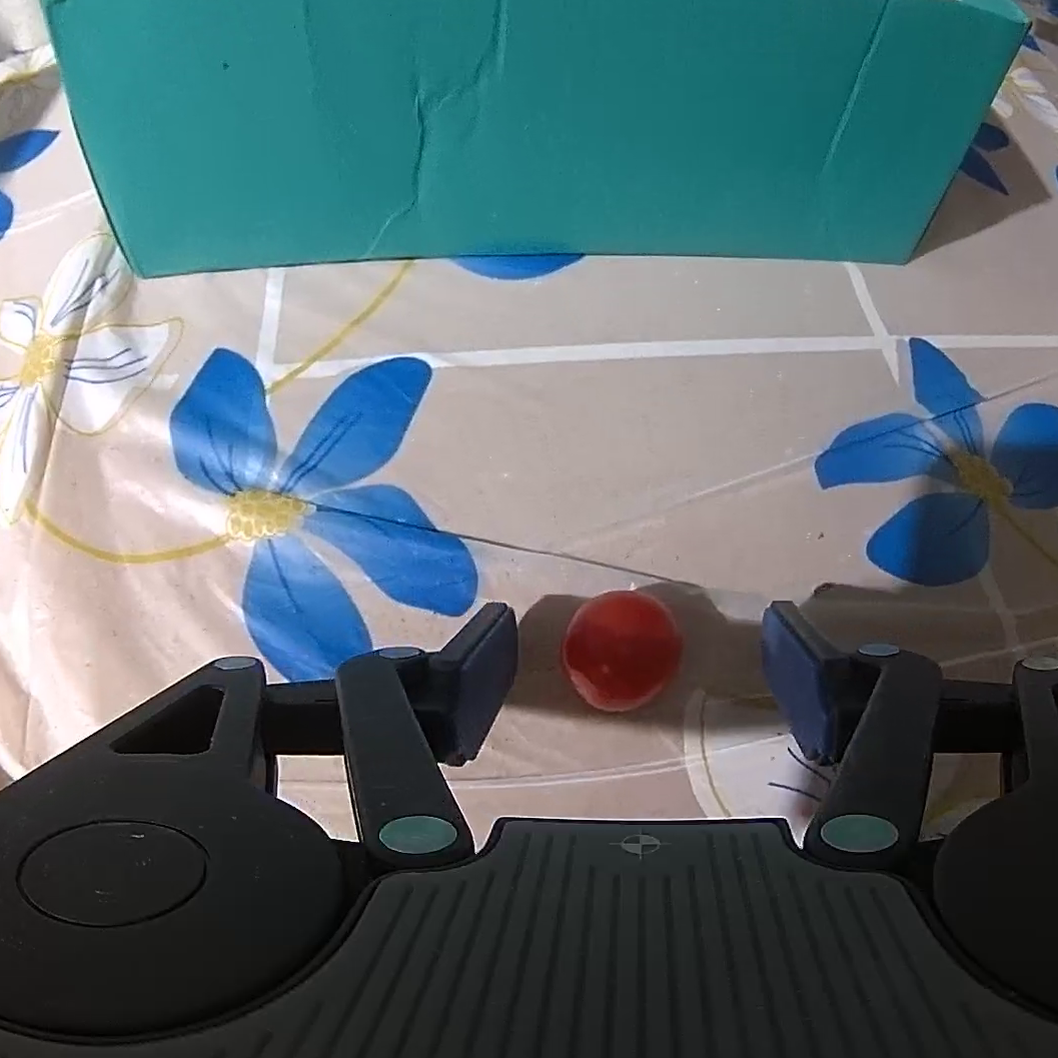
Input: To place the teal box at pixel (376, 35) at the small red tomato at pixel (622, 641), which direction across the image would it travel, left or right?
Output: right
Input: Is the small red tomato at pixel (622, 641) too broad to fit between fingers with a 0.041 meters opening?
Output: no
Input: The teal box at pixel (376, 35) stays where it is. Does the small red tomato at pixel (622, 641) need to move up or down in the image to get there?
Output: up
